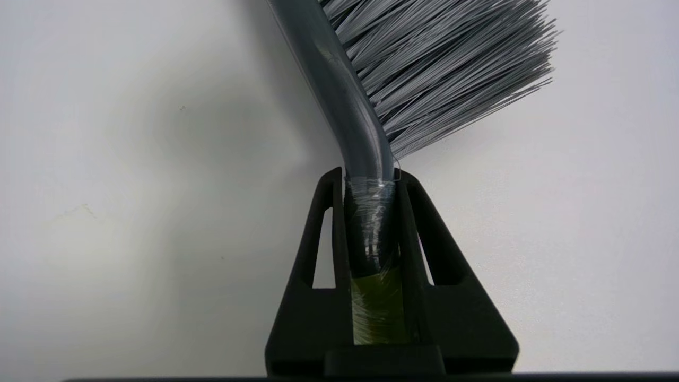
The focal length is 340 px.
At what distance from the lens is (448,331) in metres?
0.069

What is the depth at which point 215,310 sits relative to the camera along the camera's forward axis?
0.471 ft

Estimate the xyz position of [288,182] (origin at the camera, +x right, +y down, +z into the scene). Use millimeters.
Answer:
(-25, -6, 155)

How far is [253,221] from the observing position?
151mm

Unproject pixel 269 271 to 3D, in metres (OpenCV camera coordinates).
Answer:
(-0.032, 0.033, 0.147)

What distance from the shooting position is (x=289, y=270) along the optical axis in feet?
0.484

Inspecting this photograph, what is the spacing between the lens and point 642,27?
173mm

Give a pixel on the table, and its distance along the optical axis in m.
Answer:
[133, 186], 0.153 m

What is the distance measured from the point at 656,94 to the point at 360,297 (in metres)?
0.179

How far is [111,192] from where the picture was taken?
153 millimetres

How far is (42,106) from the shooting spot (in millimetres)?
160

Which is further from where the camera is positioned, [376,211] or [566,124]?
[566,124]

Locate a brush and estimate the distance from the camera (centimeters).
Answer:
(366, 159), 11.1 centimeters

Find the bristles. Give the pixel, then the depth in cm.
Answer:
(441,69), 11.8 cm

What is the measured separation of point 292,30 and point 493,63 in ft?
0.226

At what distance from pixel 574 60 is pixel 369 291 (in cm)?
15.8

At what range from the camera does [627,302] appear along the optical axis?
14.7 centimetres

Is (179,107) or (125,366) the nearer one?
(125,366)

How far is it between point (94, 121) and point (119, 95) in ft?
0.054
